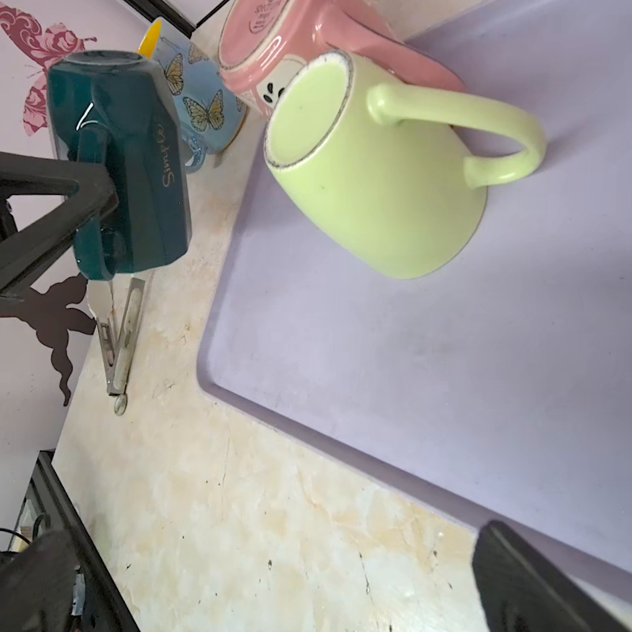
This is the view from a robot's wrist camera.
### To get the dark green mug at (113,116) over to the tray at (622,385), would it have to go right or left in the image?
right

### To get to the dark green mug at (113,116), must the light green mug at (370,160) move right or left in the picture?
left

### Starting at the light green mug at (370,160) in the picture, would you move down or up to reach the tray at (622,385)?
down

